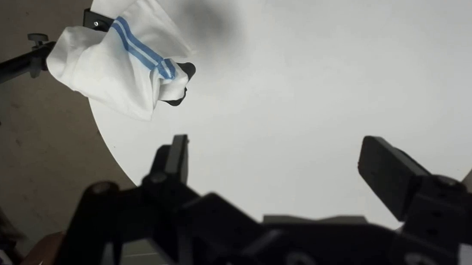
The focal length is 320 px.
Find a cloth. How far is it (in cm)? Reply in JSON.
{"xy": [114, 64], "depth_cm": 46.1}
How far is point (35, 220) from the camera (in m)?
2.361
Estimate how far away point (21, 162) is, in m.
2.115
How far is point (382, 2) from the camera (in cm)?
56.9
